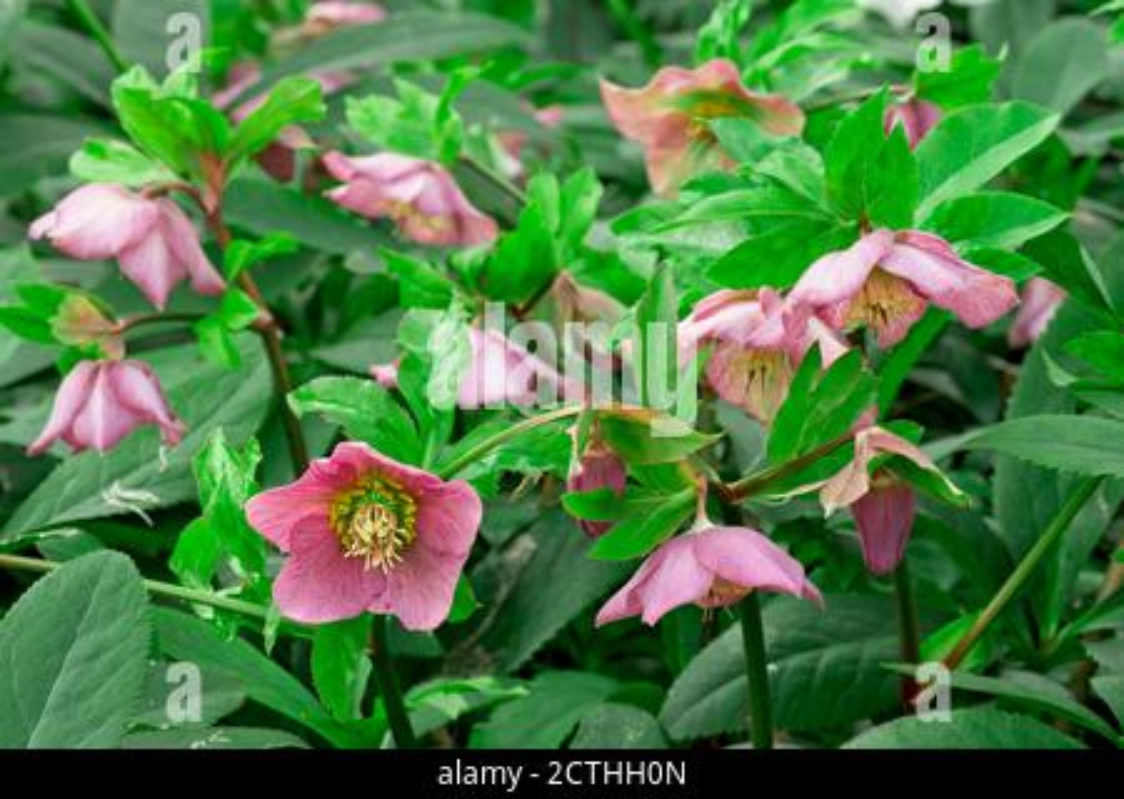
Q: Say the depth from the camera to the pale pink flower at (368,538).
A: 83.5 cm.
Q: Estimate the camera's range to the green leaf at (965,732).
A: 84.6 cm from the camera.
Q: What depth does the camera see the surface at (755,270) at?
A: Roughly 84.6 cm.
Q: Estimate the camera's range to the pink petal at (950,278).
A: Estimated at 80.4 cm.
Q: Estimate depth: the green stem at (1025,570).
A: Looks like 91.4 cm.
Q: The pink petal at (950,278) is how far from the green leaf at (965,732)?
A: That's roughly 13.6 cm.
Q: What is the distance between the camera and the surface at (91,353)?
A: About 96.3 cm.
